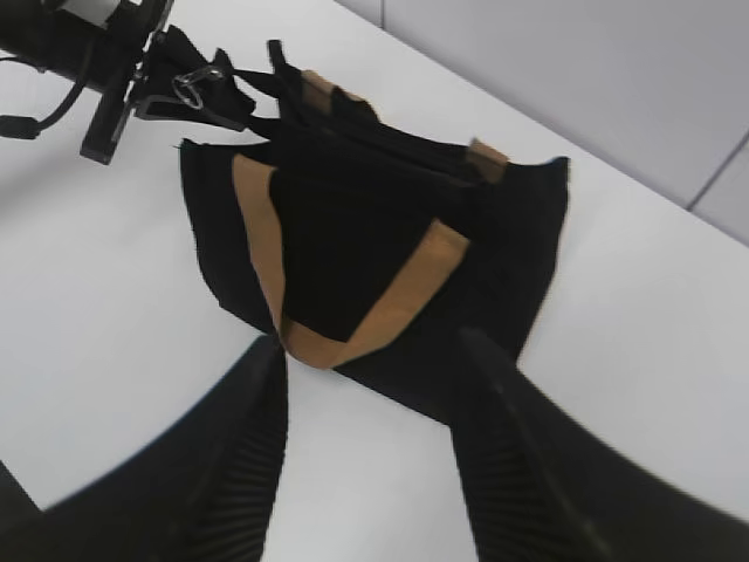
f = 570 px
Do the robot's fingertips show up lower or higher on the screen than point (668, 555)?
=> higher
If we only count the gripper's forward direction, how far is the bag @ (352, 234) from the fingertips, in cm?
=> roughly 22.8 centimetres
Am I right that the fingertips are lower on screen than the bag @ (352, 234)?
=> yes
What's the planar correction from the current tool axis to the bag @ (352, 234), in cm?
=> left: 0.7 centimetres, then down: 5.9 centimetres
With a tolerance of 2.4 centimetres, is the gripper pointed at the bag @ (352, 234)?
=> no
